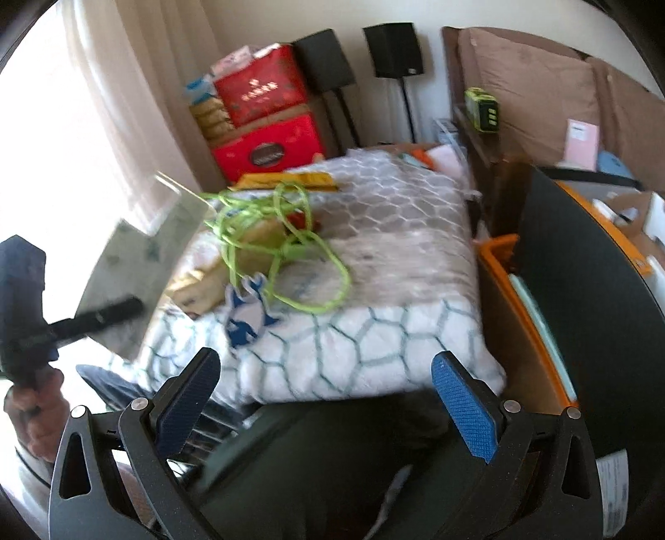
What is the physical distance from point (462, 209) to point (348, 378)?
0.778ft

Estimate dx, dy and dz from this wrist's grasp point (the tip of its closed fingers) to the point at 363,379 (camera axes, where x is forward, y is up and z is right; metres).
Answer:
(0.025, -0.030, 0.023)

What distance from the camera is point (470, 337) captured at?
0.15m

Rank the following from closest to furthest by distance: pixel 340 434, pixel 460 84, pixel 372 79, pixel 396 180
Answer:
pixel 340 434 < pixel 396 180 < pixel 460 84 < pixel 372 79

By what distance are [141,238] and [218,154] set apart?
2.119 ft

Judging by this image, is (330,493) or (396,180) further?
(396,180)

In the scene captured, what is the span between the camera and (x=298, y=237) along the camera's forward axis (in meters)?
0.24

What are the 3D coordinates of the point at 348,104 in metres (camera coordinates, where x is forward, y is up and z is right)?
(0.847, 0.679, 0.089)

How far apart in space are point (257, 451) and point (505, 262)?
0.33m

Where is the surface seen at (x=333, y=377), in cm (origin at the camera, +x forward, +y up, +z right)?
(15.9, -6.7, 0.5)

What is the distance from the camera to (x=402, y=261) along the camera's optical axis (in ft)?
0.70

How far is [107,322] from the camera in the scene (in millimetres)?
143

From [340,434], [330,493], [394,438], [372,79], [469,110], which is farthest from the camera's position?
[372,79]

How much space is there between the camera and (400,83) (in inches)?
28.37

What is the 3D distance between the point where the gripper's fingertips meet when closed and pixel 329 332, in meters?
0.06

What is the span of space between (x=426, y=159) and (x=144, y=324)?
78.3 centimetres

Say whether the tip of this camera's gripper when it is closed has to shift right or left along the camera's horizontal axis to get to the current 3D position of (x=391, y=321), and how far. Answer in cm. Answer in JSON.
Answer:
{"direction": "right", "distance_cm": 4.5}

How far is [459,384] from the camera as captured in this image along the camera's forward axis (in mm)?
80

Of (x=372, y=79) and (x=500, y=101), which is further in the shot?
(x=372, y=79)

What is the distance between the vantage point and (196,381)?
0.08 m

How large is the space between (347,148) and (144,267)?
37.30 inches

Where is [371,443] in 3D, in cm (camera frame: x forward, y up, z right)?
(16.4, -12.9, 3.5)

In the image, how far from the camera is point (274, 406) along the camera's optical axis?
176mm

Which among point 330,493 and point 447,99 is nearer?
point 330,493

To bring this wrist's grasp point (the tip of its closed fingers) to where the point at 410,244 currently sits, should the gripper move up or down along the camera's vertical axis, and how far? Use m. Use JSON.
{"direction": "up", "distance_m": 0.066}

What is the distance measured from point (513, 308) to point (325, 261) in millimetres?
201

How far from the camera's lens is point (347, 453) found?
5.93 inches
